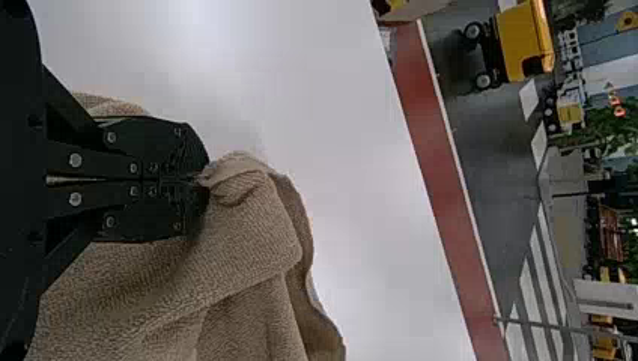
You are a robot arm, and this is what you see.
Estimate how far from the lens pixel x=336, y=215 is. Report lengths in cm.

35.7

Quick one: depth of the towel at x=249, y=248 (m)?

0.209

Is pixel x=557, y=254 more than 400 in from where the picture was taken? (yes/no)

no

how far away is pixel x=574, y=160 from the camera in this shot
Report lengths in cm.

790.1

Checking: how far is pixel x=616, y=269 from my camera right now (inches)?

291.7

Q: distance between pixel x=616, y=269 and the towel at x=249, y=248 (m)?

10.152

